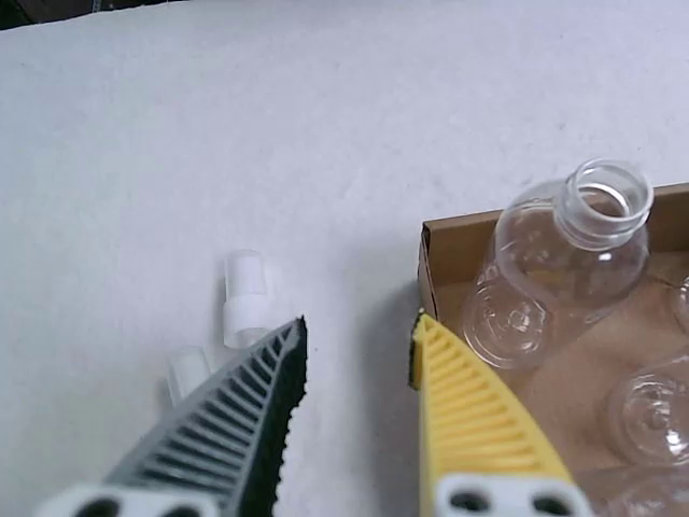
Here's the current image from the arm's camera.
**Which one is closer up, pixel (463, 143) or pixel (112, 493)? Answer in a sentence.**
The closer one is pixel (112, 493).

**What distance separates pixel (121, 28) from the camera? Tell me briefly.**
Approximately 333mm.

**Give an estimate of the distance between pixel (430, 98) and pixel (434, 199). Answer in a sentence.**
I get 70mm.

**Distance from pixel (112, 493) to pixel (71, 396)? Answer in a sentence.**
I get 175mm.

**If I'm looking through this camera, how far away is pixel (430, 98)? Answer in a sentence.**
Its depth is about 290mm.

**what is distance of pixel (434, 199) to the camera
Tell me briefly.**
Somewhere near 260mm.

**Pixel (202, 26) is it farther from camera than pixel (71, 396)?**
yes

